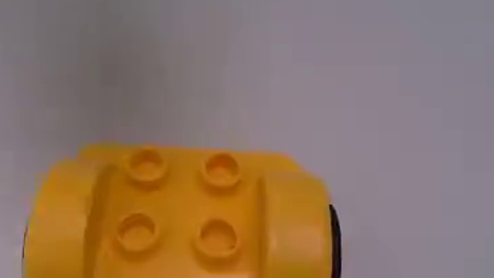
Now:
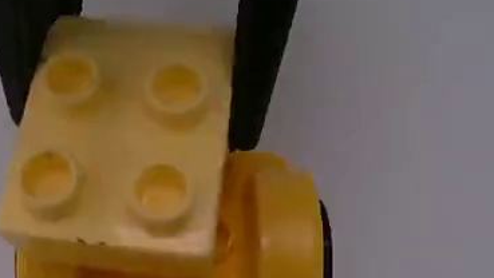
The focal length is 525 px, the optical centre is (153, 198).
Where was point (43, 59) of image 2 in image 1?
moved
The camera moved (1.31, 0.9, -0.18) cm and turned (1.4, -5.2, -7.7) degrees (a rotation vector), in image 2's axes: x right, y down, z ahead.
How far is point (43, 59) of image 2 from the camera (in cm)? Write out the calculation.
Same point in image 1: it moved, so can't triangulate
Depth by eye ≈ 8.8 cm
